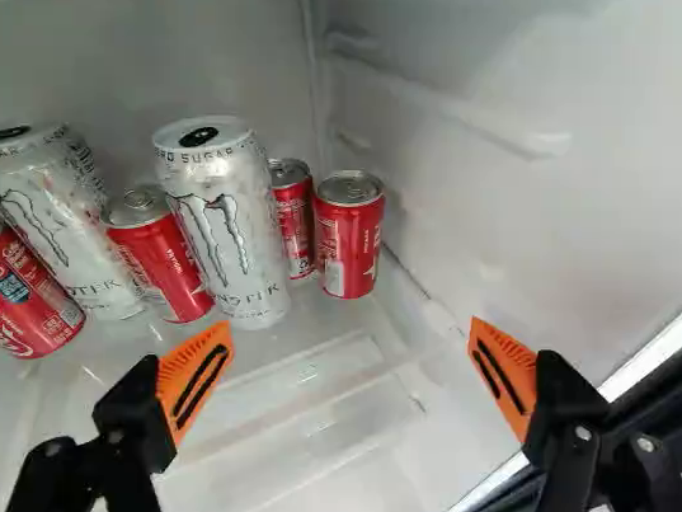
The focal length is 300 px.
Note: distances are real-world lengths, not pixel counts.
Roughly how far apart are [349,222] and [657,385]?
0.20m

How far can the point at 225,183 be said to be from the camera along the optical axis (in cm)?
17.5

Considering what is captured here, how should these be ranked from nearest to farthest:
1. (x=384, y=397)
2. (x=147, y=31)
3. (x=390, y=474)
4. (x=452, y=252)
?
(x=452, y=252) < (x=147, y=31) < (x=384, y=397) < (x=390, y=474)

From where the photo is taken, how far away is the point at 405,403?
379 millimetres

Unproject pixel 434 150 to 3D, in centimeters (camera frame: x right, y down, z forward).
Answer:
(6.8, -7.6, 21.9)

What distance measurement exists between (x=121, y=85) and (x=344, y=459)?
443 millimetres

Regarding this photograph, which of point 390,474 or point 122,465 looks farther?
point 390,474

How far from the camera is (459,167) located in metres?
0.20

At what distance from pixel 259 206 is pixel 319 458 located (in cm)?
29.3

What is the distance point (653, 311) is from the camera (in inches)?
4.86

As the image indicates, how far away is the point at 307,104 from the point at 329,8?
97mm

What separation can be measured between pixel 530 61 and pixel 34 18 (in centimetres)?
36.5

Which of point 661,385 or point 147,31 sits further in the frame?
point 147,31

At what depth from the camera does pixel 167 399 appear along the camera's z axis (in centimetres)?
12.0

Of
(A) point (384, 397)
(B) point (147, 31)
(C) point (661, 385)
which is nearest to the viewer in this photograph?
(C) point (661, 385)

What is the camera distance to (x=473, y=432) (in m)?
0.28

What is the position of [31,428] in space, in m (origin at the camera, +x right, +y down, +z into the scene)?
(-0.296, 0.165, 0.282)

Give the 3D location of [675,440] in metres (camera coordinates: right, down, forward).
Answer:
(0.158, 0.087, 0.129)

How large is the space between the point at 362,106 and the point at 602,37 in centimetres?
20.7

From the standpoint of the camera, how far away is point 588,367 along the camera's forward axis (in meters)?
0.16

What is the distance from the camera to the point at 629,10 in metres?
0.10

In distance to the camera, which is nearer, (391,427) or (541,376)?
(541,376)

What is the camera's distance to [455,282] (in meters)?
0.24
